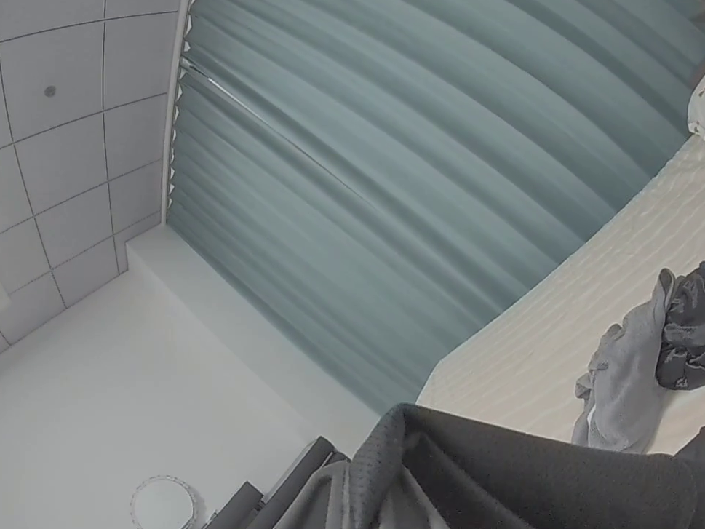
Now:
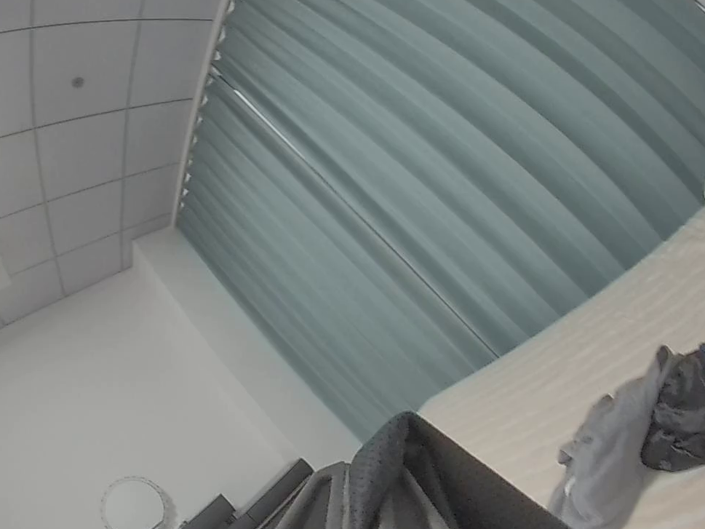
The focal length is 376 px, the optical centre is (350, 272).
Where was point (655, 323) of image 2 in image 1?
[654, 254]
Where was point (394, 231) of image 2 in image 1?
[385, 199]
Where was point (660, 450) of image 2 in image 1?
[674, 369]
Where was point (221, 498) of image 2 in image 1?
[248, 486]
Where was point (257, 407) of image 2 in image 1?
[271, 391]
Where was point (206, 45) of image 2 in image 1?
[174, 37]
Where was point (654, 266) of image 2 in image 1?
[646, 202]
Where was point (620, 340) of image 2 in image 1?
[621, 275]
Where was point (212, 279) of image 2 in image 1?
[209, 271]
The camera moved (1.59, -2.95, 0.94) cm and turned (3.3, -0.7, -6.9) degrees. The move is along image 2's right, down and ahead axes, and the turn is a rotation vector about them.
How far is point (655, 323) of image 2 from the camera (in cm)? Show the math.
Same point in image 1: (654, 254)
Lens distortion: too large to triangulate
Estimated depth ≈ 70.2 cm
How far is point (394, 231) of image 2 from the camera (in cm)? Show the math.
Same point in image 1: (385, 199)
Lens distortion: small
Without the rotation = (385, 199) rotated by (-3.3, 0.7, 6.9) degrees = (396, 226)
Disparity in y = 226 − 231 = -5 px, too small to triangulate
Estimated depth ≈ 197.3 cm
